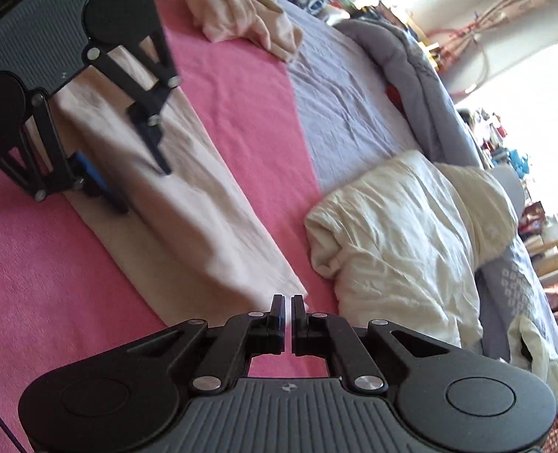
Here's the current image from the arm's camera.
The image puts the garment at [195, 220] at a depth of 7.0 inches.
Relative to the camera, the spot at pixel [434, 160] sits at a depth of 26.1 inches.
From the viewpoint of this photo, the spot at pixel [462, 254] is 15.5 inches away.
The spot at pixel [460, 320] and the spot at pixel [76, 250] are 19.0 inches apart.
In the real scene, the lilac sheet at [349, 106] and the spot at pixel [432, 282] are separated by 14.5 inches, point to point.
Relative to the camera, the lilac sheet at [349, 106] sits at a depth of 19.6 inches.
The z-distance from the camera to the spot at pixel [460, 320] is 13.6 inches.
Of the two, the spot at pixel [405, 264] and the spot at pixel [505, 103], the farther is the spot at pixel [505, 103].
